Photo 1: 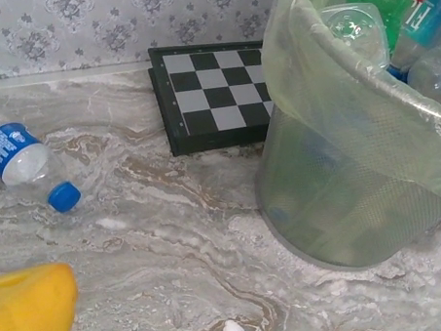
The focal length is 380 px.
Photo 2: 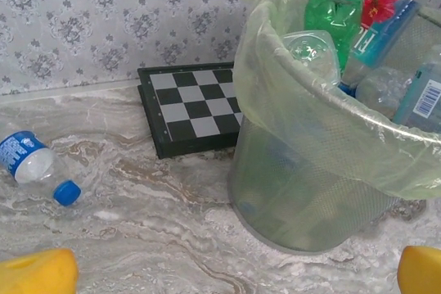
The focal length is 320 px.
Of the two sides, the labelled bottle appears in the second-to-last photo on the left.
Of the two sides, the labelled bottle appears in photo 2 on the left.
